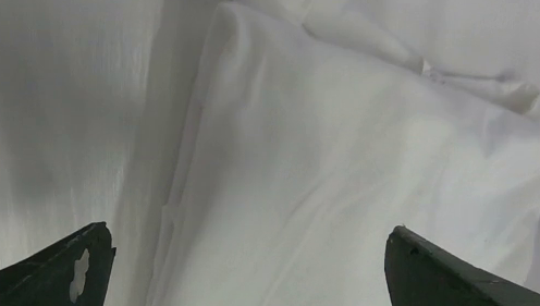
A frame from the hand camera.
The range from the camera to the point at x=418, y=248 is 12.2 cm.
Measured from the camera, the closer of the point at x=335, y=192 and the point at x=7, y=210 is the point at x=7, y=210.
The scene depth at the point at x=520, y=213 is 28.0 cm.
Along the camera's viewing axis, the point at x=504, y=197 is 26.4 cm out.
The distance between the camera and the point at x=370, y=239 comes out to 22.2 cm.
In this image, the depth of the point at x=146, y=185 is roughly 17.8 cm.
